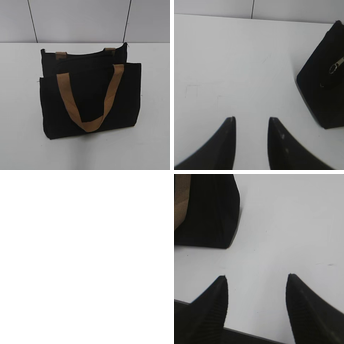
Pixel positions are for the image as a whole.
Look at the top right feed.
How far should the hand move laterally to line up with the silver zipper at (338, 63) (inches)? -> 5.9 inches right
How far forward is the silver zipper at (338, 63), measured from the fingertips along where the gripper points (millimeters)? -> 202 millimeters
